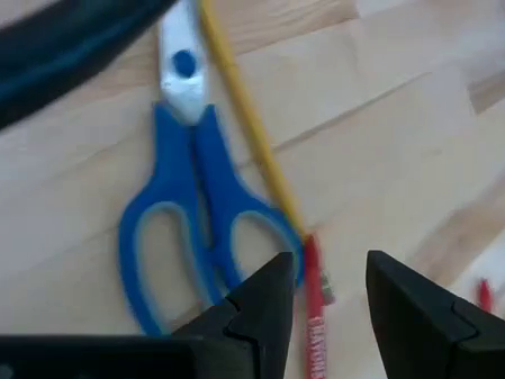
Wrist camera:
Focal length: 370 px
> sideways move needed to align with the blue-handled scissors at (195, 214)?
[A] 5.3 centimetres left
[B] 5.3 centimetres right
A
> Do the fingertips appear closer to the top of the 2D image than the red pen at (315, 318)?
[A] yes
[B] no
A
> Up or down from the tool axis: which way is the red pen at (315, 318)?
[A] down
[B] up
A
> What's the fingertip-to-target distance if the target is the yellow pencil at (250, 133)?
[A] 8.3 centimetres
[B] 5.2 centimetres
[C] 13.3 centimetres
A
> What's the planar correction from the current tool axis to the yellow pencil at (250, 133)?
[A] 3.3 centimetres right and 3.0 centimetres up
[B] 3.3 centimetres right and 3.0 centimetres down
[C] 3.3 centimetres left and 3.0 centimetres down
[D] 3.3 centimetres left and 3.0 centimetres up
D
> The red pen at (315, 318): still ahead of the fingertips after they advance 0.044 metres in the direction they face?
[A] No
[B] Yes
B
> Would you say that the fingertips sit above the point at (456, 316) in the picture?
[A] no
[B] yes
B
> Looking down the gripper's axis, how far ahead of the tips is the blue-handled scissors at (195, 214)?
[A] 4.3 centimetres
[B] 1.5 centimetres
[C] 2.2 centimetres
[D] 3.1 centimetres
A
